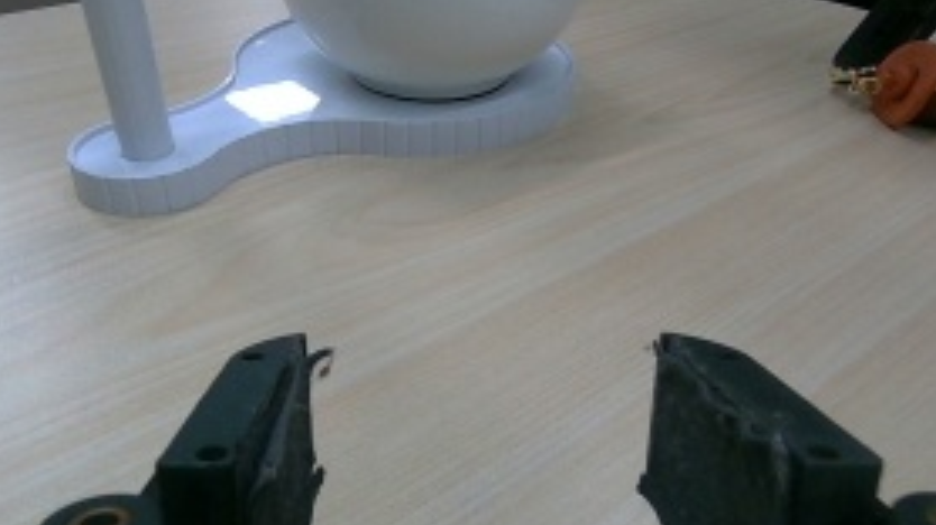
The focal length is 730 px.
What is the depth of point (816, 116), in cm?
34.6
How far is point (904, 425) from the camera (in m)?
0.192
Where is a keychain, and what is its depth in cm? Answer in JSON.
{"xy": [927, 92], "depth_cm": 31.9}
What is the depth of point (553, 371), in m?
0.204
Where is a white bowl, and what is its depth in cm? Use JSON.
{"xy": [415, 11], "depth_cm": 27.0}
